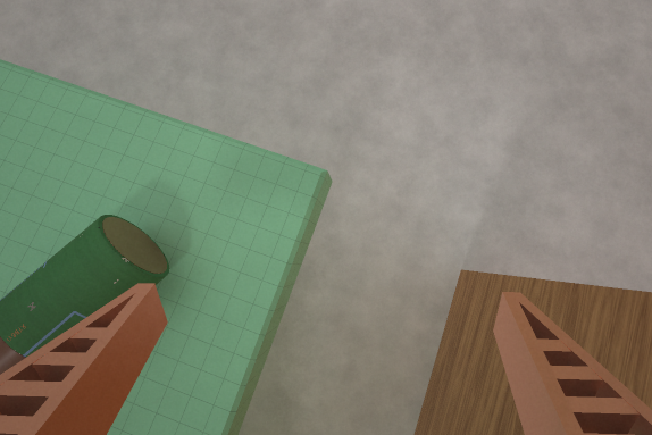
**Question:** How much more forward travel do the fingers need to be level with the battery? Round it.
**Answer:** About 3 centimetres.

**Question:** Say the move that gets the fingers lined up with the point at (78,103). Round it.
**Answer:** 13 centimetres left and 2 centimetres up, roughly.

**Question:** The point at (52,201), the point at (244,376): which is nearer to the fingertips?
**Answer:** The closer one is the point at (244,376).

